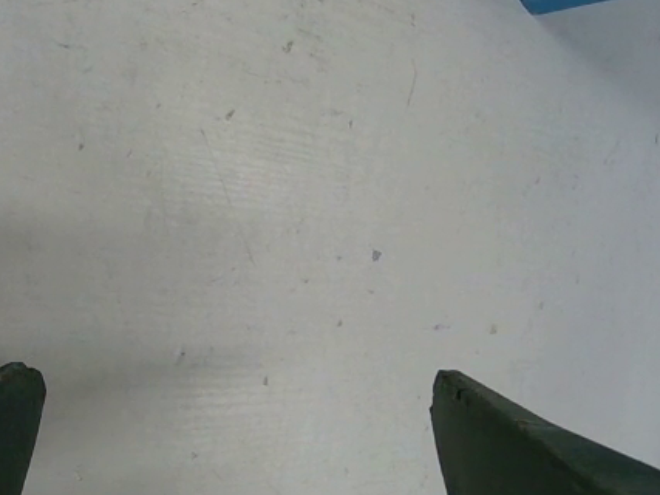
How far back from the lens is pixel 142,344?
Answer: 0.199 m
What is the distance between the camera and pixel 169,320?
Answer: 0.205 m
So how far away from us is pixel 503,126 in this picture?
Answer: 0.323 m
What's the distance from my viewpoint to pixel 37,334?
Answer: 0.176 m
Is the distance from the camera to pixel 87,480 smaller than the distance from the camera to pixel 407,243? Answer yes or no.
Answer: Yes
